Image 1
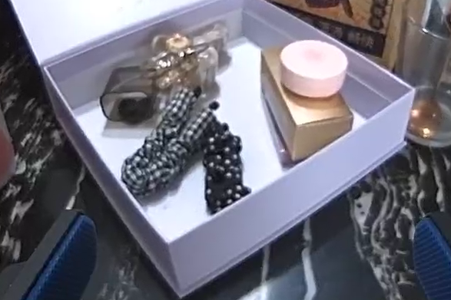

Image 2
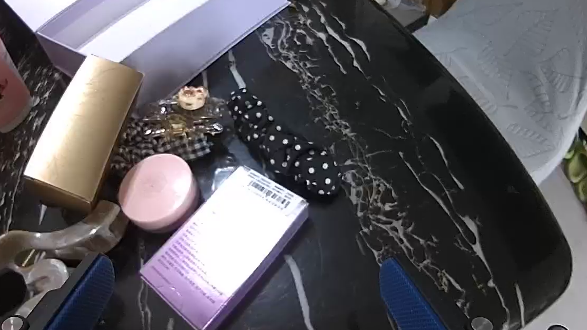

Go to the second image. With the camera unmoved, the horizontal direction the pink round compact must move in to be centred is right.
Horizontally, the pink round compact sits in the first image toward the right.
